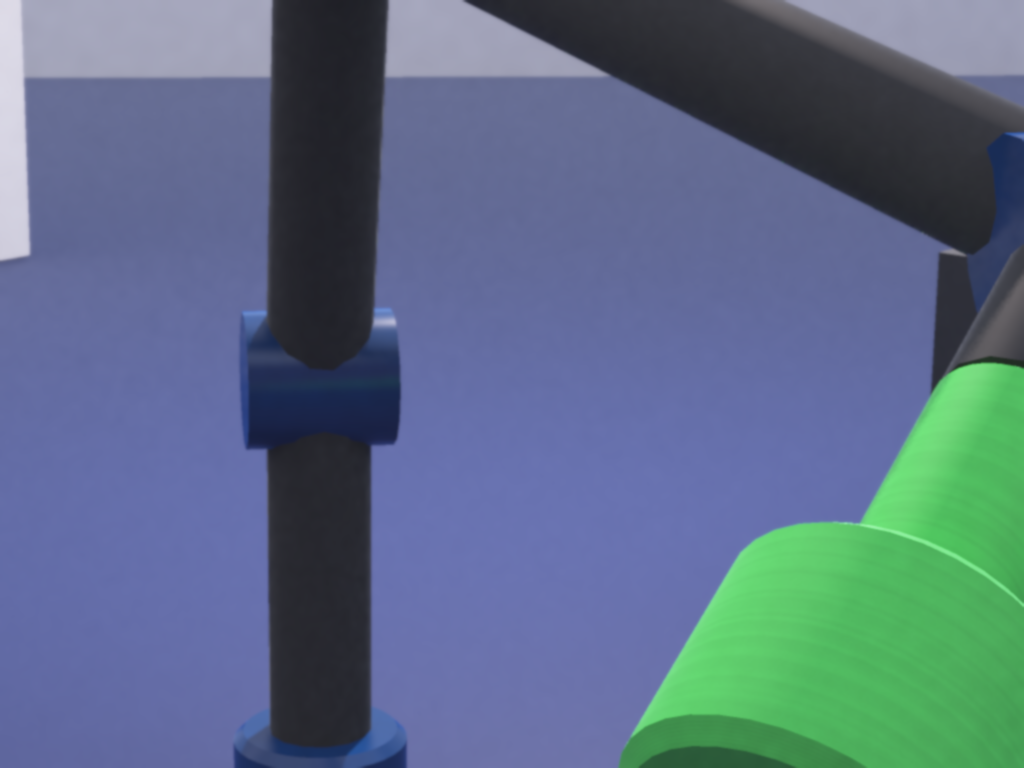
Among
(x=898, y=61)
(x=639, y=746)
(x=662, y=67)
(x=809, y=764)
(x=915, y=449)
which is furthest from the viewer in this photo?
(x=662, y=67)

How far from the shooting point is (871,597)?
460 millimetres

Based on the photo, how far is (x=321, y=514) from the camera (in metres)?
0.900

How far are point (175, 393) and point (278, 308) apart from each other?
77.9 cm

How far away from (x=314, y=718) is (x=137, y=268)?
4.033 ft

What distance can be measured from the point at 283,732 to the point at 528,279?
117.4 cm

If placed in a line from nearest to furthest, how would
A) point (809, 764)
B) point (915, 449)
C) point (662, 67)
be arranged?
point (809, 764), point (915, 449), point (662, 67)

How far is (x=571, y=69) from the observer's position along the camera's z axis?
3782mm

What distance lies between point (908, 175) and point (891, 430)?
38.41 inches

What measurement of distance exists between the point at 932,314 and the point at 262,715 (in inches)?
43.66

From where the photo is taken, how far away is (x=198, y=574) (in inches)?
48.96

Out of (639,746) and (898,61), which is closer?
(639,746)

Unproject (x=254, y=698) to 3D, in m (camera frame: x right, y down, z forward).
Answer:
(-0.119, 0.146, 1.068)

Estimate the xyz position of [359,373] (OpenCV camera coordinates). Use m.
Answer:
(-0.058, -0.004, 0.884)

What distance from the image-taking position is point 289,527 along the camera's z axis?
0.904 metres

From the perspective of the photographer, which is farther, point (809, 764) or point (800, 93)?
point (800, 93)

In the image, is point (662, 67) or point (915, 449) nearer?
point (915, 449)

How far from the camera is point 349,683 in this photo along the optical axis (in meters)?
0.921

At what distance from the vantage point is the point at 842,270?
7.006ft

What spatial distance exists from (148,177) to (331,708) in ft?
5.871

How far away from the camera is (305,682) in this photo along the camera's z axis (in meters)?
0.916

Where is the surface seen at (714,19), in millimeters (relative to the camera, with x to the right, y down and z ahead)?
(57, -103, 654)

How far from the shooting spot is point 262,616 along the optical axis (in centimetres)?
117.9
